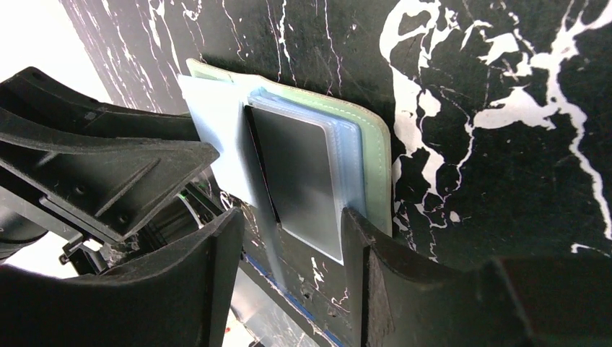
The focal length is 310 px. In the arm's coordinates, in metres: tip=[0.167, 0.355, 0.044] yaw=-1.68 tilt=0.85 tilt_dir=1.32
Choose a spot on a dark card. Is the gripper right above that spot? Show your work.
Dark card: at (296, 174)
Going straight down, the gripper lands at: (317, 194)
Error right in the picture ≈ -0.015 m
Error up in the picture ≈ 0.003 m
Picture right, in the arm's axes = (cos(yaw), sin(yaw)) = (cos(-1.68), sin(-1.68)) = (-0.109, -0.994)
Picture up, in the arm's axes = (-sin(yaw), cos(yaw)) = (0.994, -0.109)
Move = error right × picture right + error up × picture up = -0.015 × (-0.109, -0.994) + 0.003 × (0.994, -0.109) = (0.005, 0.015) m
New position = tip + move = (0.167, 0.355) + (0.005, 0.015) = (0.172, 0.370) m
Length of the move = √(0.005² + 0.015²) = 0.016 m
Lined up (within 0.02 m)? 0.016 < 0.02, so yes
